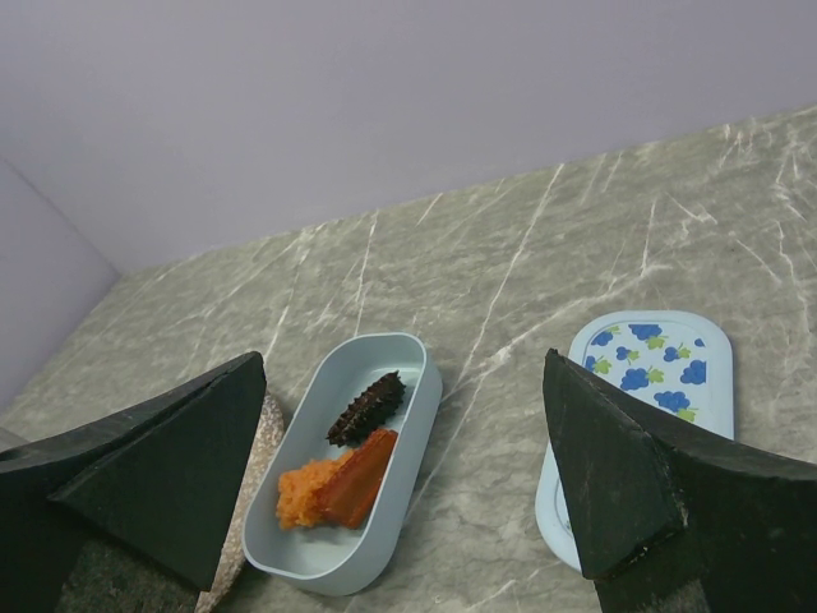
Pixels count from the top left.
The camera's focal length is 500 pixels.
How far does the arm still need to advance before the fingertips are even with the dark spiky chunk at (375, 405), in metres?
0.105
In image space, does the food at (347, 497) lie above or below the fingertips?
Below
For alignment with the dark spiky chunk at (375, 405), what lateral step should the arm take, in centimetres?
left 2.8
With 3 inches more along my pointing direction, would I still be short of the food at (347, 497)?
No
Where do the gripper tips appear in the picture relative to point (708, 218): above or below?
Below
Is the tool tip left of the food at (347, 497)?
No
